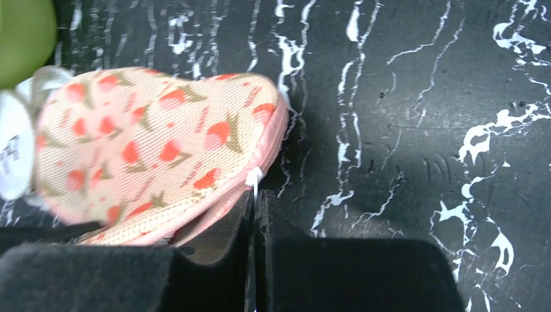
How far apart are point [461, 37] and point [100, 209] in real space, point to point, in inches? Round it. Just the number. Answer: 12
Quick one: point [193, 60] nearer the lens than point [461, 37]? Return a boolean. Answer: False
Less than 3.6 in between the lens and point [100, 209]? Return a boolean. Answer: False
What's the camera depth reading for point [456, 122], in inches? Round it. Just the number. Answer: 8
